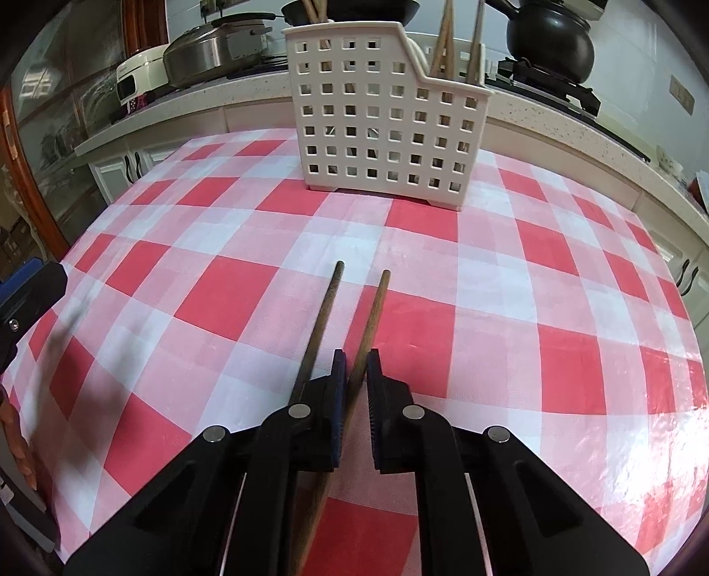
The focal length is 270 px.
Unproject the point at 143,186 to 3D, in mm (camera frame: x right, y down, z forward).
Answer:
(-308, -155, 285)

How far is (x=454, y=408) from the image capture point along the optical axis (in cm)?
11.6

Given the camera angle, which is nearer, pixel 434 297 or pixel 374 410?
pixel 374 410

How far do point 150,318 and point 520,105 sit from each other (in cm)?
42.9

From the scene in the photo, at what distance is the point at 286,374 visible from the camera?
0.128m

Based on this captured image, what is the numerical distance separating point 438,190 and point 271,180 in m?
0.160

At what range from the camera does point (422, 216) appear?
20.6 centimetres

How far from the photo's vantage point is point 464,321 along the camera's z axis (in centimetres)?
14.6

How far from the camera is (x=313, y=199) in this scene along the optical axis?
223mm

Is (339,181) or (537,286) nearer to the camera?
(537,286)

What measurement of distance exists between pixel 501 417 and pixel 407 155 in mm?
183

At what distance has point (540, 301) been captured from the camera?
0.153 meters

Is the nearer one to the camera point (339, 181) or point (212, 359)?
point (212, 359)

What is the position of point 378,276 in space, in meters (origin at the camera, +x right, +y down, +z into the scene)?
(0.014, -0.010, 0.167)

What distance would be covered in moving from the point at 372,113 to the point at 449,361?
17.1 centimetres

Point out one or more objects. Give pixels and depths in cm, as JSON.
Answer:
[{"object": "white perforated utensil caddy", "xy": [381, 120], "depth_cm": 16.7}, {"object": "brown chopstick", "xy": [372, 319], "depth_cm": 14.6}]

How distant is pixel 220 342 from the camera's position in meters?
0.138

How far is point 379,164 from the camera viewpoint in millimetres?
197
